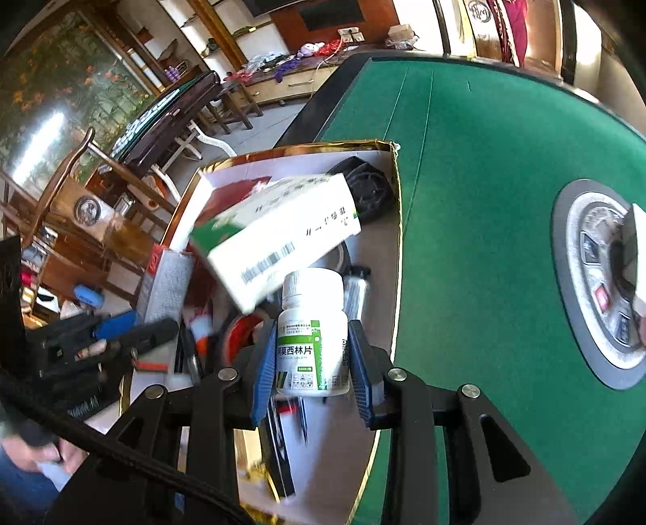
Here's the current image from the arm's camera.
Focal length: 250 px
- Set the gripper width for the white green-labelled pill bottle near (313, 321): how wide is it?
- 2.8 cm
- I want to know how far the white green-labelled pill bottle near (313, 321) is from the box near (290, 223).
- 6.6 cm
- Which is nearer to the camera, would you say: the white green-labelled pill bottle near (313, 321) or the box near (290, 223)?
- The white green-labelled pill bottle
